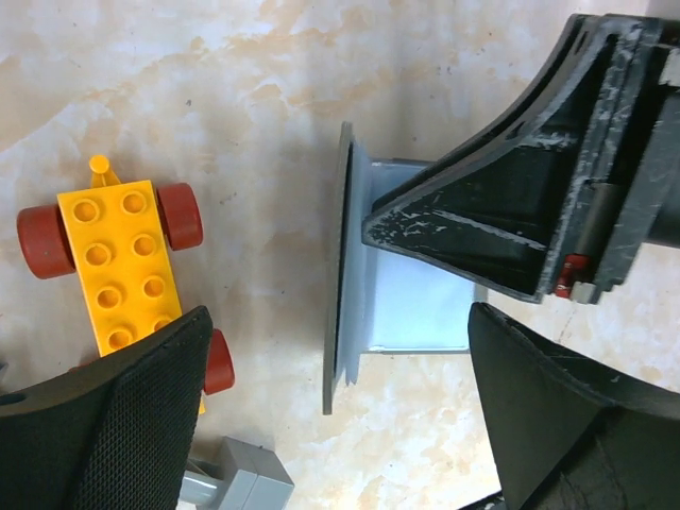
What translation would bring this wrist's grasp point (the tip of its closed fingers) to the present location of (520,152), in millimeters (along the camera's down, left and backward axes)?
(-57, -65, -18)

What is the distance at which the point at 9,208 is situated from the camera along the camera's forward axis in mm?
177

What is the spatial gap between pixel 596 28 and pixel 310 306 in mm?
164

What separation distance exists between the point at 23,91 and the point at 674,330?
453 millimetres

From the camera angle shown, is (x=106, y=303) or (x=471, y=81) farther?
(x=471, y=81)

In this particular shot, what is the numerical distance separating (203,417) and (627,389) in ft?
0.606

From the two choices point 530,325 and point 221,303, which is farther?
point 530,325

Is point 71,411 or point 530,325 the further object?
point 530,325

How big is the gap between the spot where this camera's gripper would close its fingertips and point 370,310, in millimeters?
86

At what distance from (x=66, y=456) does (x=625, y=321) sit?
1.222 feet

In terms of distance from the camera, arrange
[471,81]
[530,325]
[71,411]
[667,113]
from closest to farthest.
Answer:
1. [71,411]
2. [667,113]
3. [471,81]
4. [530,325]

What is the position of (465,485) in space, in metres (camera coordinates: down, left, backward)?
(0.145, -0.079, -0.286)

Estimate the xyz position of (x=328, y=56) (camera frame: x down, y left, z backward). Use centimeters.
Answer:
(-9.8, 0.6, -22.6)

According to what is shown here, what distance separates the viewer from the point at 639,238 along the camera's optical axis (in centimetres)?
15.2

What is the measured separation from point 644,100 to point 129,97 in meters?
0.191

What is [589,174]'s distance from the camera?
0.152 meters

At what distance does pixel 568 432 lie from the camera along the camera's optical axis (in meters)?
0.080

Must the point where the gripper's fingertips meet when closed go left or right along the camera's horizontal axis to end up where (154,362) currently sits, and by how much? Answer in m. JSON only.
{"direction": "left", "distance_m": 0.040}

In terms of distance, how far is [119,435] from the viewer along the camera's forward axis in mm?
81

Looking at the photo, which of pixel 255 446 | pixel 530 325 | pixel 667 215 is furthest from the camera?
pixel 530 325

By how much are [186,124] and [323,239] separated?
3.28 inches

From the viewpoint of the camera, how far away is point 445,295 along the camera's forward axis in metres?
0.242

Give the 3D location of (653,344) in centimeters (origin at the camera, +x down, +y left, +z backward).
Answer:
(7.0, -24.6, -35.5)

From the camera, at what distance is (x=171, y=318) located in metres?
0.176

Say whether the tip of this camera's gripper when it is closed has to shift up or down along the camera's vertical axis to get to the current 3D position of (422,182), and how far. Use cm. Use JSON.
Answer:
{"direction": "up", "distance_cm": 5.2}

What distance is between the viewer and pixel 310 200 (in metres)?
0.228

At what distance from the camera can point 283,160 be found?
0.725 feet
